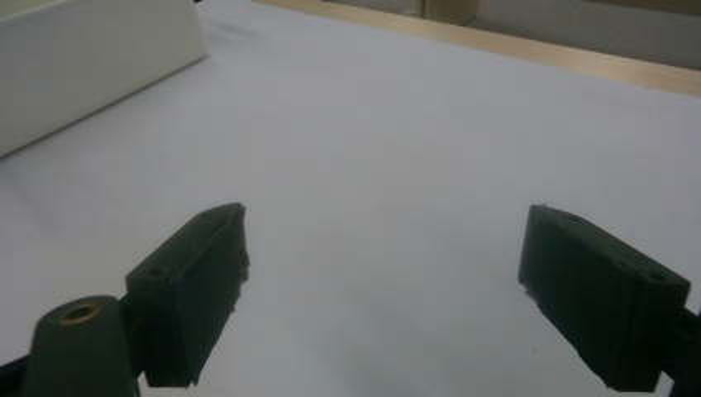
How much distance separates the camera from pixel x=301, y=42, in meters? 0.429 m
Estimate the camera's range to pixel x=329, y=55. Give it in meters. 0.399 m
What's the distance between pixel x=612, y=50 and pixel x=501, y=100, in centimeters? 188.9 cm
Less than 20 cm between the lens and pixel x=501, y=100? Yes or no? no
